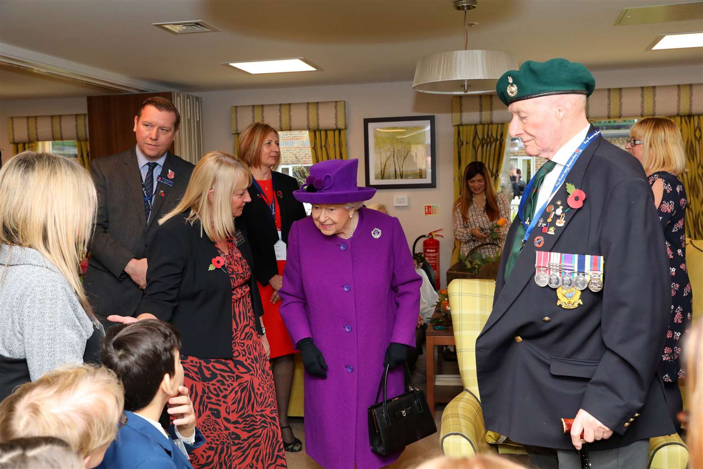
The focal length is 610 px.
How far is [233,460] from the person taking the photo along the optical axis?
2312mm

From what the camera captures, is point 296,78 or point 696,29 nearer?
point 696,29

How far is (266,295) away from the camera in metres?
3.38

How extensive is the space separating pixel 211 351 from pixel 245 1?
2.48 metres

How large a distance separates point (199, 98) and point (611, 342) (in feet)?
23.3

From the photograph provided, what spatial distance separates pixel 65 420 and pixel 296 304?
5.27 feet

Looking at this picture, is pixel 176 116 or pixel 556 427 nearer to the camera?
pixel 556 427

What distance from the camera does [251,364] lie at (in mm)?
2453

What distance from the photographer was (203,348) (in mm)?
2295

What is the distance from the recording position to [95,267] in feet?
9.30

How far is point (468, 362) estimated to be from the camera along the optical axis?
8.45 feet

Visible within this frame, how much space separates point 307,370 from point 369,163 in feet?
17.0

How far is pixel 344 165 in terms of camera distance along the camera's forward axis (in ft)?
8.11

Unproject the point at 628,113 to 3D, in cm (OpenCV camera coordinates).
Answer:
(313, -137, 689)

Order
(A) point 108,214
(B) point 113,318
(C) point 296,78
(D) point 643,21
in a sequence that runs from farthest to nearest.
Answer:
(C) point 296,78
(D) point 643,21
(A) point 108,214
(B) point 113,318

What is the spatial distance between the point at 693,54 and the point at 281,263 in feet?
16.2

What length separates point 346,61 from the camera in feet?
19.5

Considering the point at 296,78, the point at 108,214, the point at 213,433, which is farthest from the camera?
the point at 296,78

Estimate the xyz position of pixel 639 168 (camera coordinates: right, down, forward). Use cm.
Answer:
(74, -17, 157)

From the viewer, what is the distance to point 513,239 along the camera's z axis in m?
1.78

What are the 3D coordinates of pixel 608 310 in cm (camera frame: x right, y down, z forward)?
(63, 19, 149)

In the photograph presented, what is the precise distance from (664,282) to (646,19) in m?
3.68

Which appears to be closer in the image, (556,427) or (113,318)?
(556,427)
